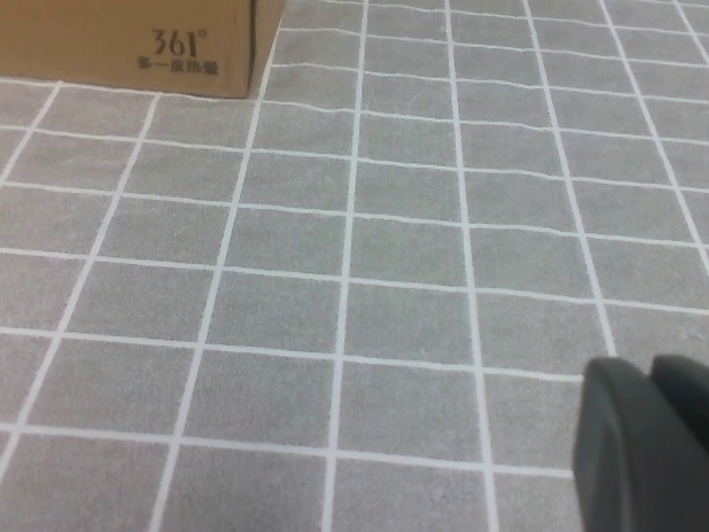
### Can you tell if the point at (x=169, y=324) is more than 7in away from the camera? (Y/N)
Y

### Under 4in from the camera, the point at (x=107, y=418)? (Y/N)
N

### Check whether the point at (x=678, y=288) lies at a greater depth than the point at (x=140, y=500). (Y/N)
Y

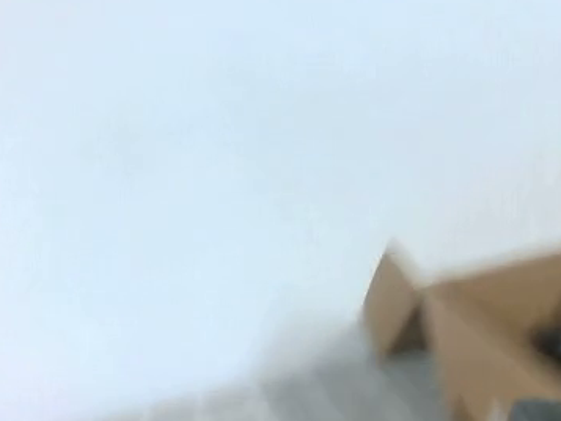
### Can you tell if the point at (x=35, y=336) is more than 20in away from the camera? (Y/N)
Y

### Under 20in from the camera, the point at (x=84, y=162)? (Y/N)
N

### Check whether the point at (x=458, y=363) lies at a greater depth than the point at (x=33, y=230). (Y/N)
N

